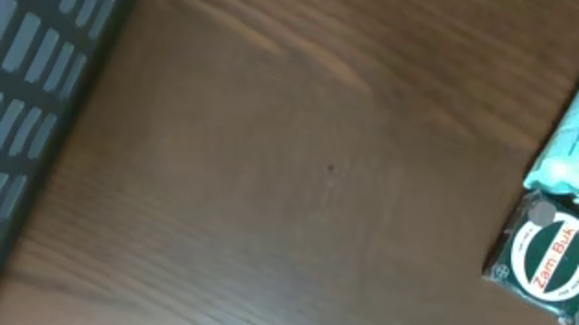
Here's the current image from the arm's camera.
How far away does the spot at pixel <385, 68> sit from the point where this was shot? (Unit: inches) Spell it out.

Sixteen inches

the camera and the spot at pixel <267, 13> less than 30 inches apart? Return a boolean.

True

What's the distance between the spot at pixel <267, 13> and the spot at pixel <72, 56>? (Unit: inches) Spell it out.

Five inches

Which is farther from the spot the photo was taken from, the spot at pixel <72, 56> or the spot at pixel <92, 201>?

The spot at pixel <92, 201>

